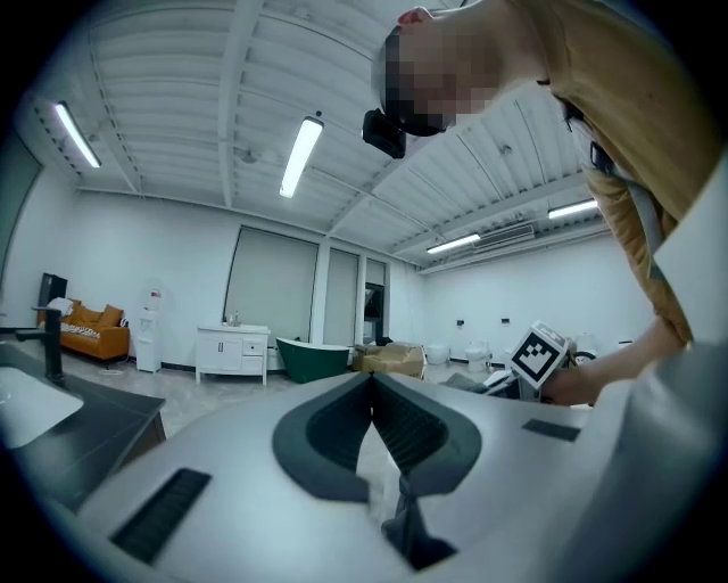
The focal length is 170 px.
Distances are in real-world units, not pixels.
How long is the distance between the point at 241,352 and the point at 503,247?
5.035 m

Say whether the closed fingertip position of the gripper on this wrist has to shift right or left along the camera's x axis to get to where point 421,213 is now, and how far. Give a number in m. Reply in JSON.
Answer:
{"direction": "right", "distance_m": 0.934}

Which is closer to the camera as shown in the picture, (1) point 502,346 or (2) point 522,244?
(2) point 522,244

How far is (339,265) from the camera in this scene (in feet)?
12.171

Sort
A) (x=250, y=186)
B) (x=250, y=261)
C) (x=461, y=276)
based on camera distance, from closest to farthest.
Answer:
(x=250, y=186) < (x=250, y=261) < (x=461, y=276)

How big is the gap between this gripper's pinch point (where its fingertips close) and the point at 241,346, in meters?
2.651

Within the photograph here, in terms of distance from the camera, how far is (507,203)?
207.6 centimetres

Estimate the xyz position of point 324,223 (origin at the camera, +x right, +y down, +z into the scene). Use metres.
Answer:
(-0.859, -1.315, 3.232)

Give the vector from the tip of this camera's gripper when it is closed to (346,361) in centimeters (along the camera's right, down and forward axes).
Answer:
(-38.8, 120.3, 275.5)

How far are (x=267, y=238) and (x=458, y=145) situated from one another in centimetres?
330.4

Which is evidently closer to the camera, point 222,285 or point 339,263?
point 222,285

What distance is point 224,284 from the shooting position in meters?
2.338

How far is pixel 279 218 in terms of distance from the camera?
8.976 feet

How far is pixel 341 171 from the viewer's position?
198.2 cm

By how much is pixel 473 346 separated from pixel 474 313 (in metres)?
0.840

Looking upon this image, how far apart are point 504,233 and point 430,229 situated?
1.586m

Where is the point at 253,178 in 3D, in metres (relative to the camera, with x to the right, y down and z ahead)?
(-1.648, -1.604, 1.936)

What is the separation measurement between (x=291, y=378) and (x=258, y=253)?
225.8 cm

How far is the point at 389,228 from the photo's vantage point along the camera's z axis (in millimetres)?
3366

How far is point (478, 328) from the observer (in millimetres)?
3669

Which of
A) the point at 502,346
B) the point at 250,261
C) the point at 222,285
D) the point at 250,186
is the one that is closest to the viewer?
the point at 250,186

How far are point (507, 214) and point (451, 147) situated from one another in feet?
6.010

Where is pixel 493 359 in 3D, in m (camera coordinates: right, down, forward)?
(2.841, 1.580, 3.250)

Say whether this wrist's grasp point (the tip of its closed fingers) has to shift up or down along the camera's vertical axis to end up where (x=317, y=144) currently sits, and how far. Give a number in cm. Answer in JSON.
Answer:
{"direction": "up", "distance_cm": 170.0}

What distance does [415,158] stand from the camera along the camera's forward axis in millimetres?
1561

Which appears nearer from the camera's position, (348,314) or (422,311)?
(348,314)

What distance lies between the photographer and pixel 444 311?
14.680 ft
